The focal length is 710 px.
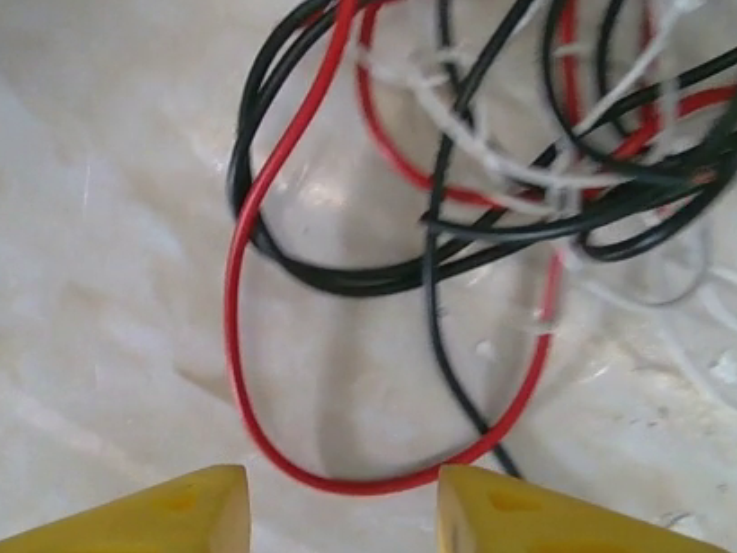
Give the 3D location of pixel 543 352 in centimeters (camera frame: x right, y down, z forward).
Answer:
(4.0, 1.7, 16.5)

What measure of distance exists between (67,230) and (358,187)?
70 millimetres

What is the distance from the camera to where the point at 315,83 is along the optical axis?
0.492 feet

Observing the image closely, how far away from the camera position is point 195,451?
0.556 ft

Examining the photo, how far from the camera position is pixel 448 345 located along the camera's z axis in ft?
0.551

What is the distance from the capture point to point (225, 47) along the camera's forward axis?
6.43 inches

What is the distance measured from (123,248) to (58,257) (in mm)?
16

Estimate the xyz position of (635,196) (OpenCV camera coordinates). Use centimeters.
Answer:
(5.4, -1.6, 14.5)

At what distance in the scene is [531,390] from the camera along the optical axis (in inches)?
6.44

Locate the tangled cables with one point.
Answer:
(577, 182)

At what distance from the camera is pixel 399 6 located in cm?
16.3

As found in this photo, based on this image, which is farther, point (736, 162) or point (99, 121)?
point (99, 121)

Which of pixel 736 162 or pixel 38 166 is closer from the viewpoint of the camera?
pixel 736 162

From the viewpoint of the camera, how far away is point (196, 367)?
168 millimetres

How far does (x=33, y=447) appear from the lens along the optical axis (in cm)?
16.9

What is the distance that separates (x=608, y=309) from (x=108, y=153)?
0.123 m
